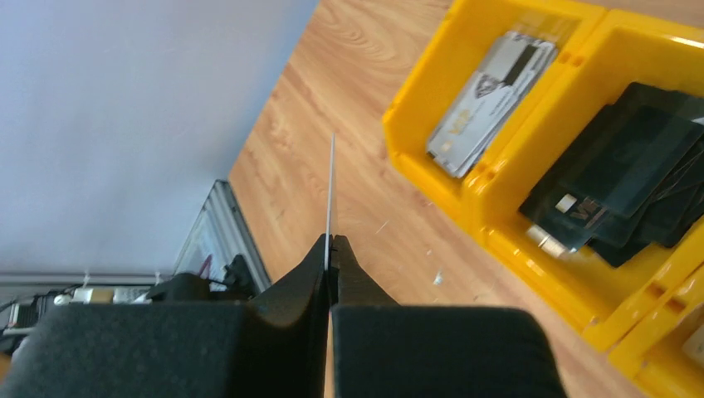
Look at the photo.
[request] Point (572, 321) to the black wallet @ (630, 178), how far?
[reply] 11 cm
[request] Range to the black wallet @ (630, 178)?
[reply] 24 cm
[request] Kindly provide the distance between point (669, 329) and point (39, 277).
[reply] 93 cm
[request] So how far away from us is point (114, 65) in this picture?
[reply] 55 cm
